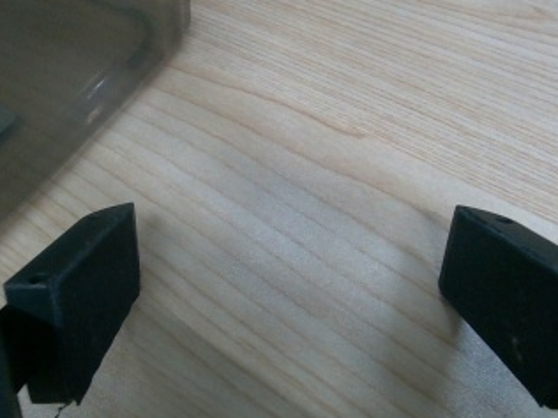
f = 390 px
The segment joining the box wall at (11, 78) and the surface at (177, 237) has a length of 8.9 centimetres.
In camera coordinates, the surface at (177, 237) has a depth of 10.6 centimetres.
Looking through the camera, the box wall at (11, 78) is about 12.9 centimetres away.
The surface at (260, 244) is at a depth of 10.6 centimetres.
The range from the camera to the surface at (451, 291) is 9.8 centimetres.
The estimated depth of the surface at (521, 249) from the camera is 7.1 centimetres.
